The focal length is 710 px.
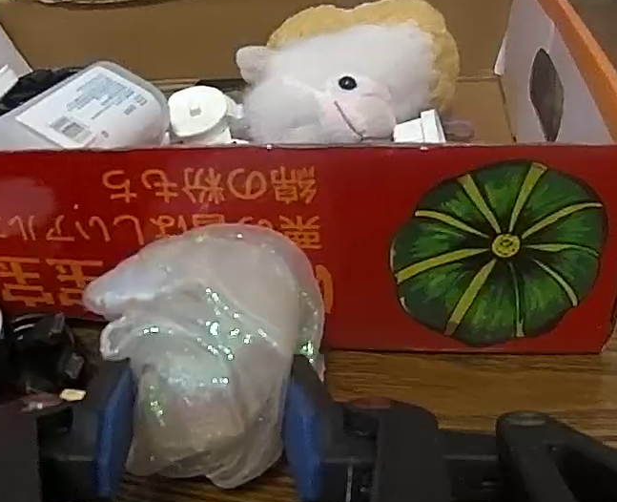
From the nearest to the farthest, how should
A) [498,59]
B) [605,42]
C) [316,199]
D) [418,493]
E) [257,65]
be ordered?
[418,493] → [316,199] → [257,65] → [498,59] → [605,42]

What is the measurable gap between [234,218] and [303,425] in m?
0.097

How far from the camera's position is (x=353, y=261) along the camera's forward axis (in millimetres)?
199

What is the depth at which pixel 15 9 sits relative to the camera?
1.339 feet

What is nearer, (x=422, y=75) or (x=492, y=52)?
(x=422, y=75)

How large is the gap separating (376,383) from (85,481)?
0.427 ft

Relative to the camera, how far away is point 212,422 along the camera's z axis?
0.449 ft

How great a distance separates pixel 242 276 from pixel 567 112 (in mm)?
153

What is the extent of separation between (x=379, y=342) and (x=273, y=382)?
0.261 ft

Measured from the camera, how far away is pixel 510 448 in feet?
0.286

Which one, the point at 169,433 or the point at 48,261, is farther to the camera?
the point at 48,261

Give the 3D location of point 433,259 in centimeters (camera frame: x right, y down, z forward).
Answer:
(3.5, 0.2, 19.5)

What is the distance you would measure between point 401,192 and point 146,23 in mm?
282

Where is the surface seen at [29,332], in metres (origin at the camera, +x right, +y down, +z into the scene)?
(-0.086, 0.026, 0.208)

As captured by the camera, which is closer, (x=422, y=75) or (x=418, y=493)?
(x=418, y=493)

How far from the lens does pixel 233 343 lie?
5.63 inches

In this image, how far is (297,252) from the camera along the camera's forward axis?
0.614 feet

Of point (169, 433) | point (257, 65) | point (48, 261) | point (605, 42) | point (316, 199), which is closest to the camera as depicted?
point (169, 433)

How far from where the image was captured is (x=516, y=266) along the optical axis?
0.193 metres

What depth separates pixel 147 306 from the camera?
0.145 m

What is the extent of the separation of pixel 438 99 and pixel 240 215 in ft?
0.485

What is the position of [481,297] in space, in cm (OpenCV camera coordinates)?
(5.0, 1.4, 20.1)

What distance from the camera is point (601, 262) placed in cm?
18.9
